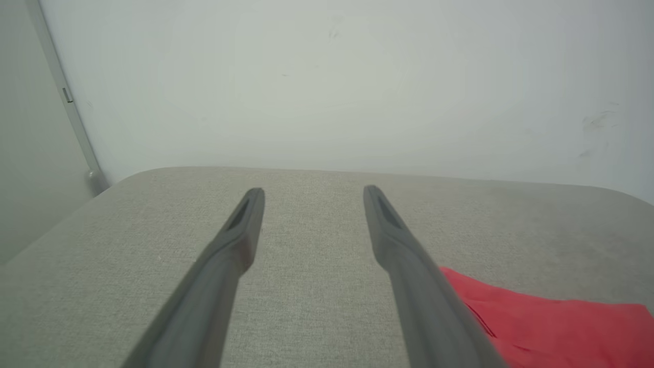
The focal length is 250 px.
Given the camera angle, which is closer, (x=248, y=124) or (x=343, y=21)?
(x=343, y=21)

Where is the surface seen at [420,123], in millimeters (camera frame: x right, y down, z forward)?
(248, -133, 659)

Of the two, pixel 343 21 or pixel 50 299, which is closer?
pixel 50 299

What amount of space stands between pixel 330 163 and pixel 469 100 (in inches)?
15.39

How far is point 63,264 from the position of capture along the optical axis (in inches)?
10.70

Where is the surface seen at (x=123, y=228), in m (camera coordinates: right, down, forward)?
(-0.272, 0.074, 0.329)

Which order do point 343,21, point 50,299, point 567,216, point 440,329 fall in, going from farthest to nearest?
1. point 343,21
2. point 567,216
3. point 50,299
4. point 440,329

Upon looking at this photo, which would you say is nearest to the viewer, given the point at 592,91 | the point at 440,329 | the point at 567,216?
the point at 440,329

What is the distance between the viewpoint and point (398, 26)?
0.559 metres

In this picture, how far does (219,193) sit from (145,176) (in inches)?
7.51

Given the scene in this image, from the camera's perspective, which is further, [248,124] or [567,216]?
[248,124]

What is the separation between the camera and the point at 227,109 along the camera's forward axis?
647mm

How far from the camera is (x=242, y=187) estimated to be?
434 millimetres

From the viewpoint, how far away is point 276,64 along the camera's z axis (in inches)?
23.47

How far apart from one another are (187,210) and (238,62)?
1.290 feet

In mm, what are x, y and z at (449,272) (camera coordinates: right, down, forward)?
(137, 108, 274)

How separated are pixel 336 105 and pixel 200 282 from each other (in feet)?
2.011

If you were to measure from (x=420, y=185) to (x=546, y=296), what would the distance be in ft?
0.819

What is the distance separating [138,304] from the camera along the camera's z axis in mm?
232

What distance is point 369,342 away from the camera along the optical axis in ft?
0.701

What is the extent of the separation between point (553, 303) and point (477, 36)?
0.569m

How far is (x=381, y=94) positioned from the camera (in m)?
0.626

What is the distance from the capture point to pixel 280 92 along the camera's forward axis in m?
0.625
